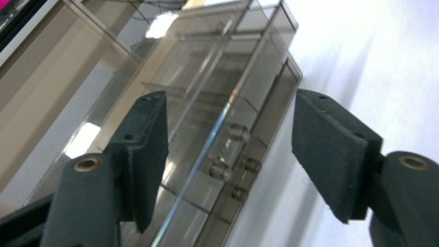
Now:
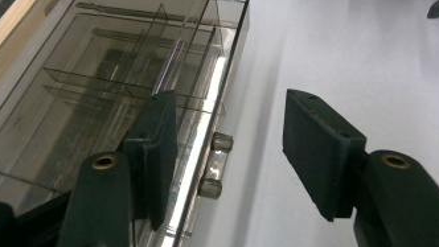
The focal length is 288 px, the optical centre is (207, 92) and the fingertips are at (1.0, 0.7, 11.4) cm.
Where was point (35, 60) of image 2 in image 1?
[136, 77]
